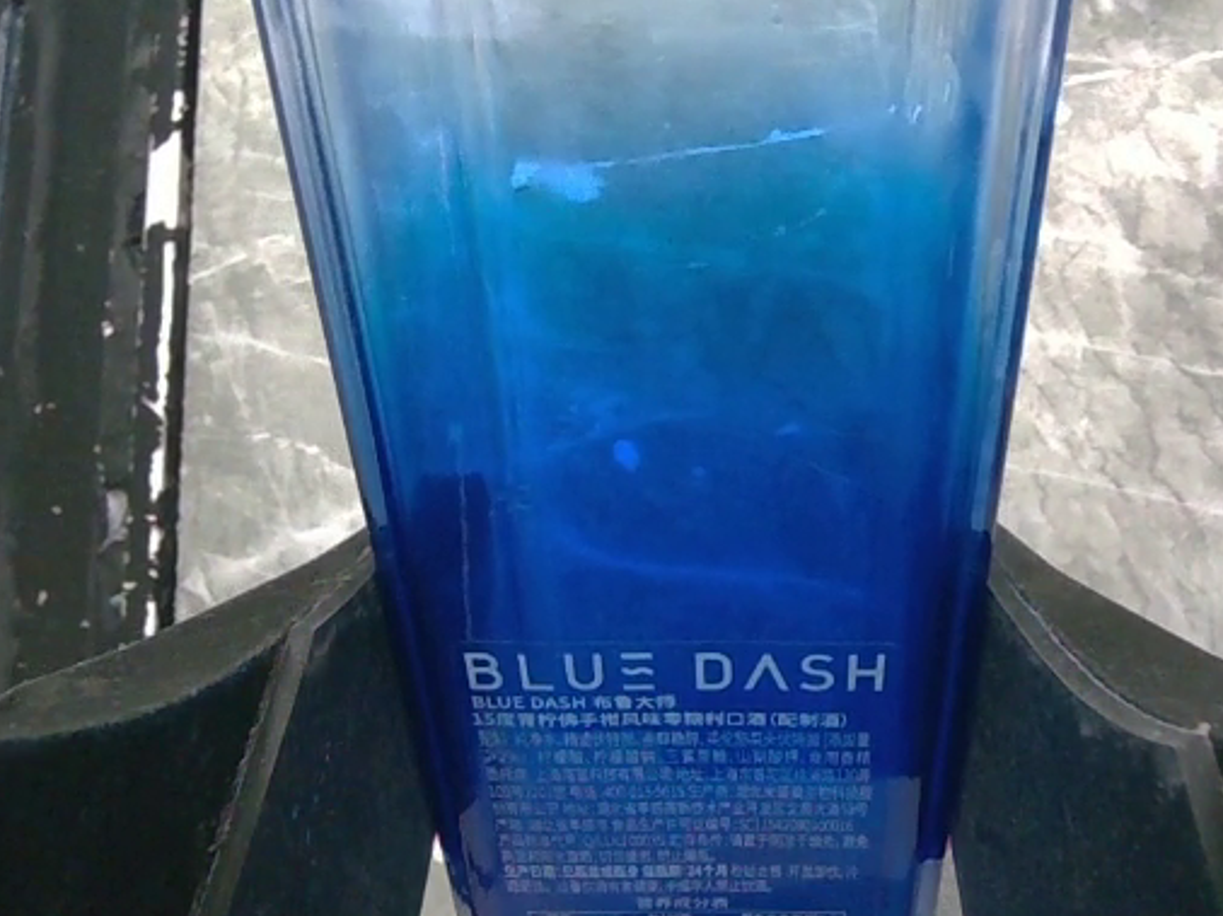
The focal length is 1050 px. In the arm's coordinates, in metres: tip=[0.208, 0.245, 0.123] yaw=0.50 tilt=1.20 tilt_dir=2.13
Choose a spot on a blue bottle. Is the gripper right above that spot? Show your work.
Blue bottle: pixel (665, 25)
Spot straight below the gripper: (698, 508)
Offset right in the image ≈ 0.013 m (measured parallel to the ground, though from here the point appears left of the landing spot)
Offset up in the image ≈ 0.018 m
Image right, in the arm's axes = (cos(yaw), sin(yaw)) = (cos(0.50), sin(0.50)) = (0.878, 0.479)
Image up, in the arm's axes = (-sin(yaw), cos(yaw)) = (-0.479, 0.878)
Move = offset right × image right + offset up × image up = 0.013 × (0.878, 0.479) + 0.018 × (-0.479, 0.878) = (0.003, 0.022) m
Target = tip + move = (0.208, 0.245) + (0.003, 0.022) = (0.211, 0.267) m
Distance to move = √(0.003² + 0.022²) = 0.022 m
Lined up (within 0.02 m)? 0.022 ≥ 0.02, so no
